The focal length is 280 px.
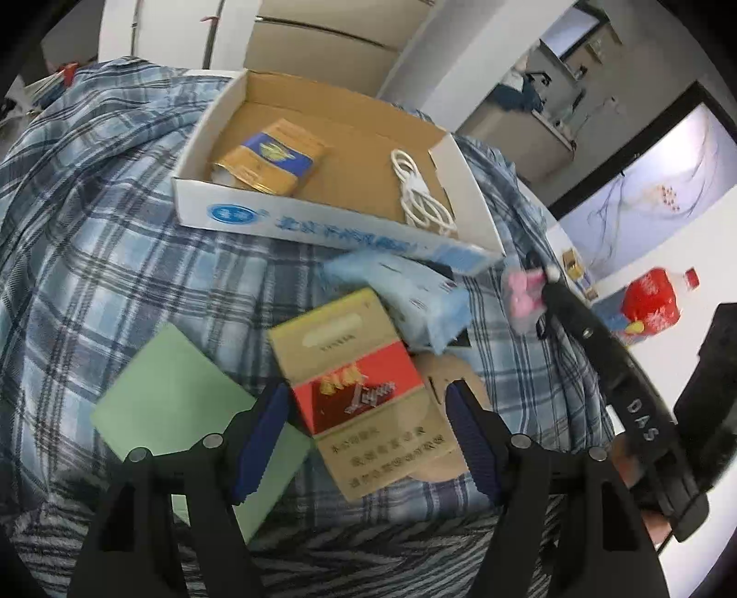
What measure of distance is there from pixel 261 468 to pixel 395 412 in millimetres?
62

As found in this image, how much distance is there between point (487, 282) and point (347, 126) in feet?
0.71

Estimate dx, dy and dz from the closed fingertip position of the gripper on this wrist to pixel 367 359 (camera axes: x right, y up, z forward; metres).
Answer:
(0.000, 0.014, -0.011)

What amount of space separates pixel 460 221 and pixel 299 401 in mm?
227

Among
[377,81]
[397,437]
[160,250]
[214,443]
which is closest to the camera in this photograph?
[214,443]

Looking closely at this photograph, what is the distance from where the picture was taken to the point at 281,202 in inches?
5.41

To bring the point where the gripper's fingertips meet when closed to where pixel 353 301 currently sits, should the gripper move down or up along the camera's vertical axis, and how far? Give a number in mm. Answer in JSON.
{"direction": "up", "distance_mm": 39}

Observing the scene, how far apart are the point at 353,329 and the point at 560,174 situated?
2147 mm

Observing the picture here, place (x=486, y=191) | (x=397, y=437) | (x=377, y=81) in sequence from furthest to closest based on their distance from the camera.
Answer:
(x=377, y=81) → (x=486, y=191) → (x=397, y=437)

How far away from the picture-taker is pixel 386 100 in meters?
1.26

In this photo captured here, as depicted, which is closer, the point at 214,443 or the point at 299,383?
the point at 214,443

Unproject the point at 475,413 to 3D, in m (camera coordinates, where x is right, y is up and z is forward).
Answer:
(0.037, -0.035, 0.088)

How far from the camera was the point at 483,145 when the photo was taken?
404 mm

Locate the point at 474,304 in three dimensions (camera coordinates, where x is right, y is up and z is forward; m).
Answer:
(0.089, 0.005, 0.227)

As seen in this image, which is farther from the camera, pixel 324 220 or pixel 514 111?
pixel 514 111

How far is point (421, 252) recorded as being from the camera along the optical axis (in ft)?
0.64

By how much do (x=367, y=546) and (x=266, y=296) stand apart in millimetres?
145

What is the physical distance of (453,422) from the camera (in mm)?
103

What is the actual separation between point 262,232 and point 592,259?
2.02 m

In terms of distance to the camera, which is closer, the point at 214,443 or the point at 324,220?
the point at 214,443

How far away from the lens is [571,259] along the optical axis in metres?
0.38

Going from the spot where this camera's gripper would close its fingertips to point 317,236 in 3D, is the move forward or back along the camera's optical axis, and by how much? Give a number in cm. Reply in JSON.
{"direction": "forward", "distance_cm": 3.9}

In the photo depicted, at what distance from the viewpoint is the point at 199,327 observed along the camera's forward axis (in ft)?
0.42

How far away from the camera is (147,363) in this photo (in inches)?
4.03

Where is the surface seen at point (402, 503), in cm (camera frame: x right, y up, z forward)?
(2.0, -11.1, 13.6)

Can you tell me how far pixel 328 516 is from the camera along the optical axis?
0.12 metres

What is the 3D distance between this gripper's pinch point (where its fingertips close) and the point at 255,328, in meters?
0.07
